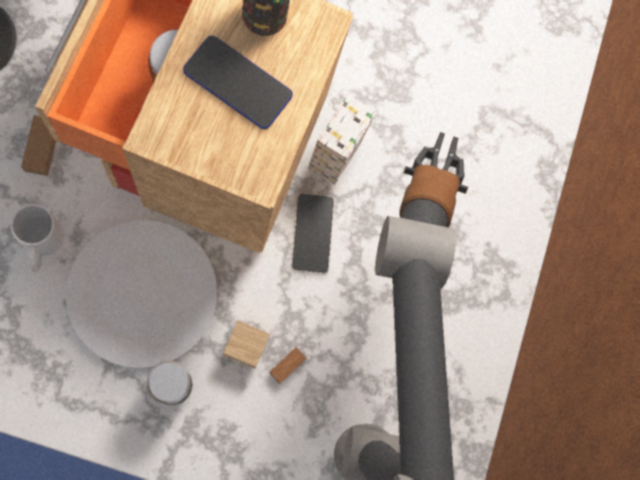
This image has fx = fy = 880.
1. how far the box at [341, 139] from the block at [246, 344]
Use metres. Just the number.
0.36
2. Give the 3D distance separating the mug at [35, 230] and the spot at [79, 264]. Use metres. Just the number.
0.10
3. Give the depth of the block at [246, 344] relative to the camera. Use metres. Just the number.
1.43
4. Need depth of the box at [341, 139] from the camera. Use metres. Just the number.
1.41
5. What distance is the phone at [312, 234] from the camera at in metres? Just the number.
1.53
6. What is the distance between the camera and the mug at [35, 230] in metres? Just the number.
1.48
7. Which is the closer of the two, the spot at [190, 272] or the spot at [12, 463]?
spot at [190, 272]
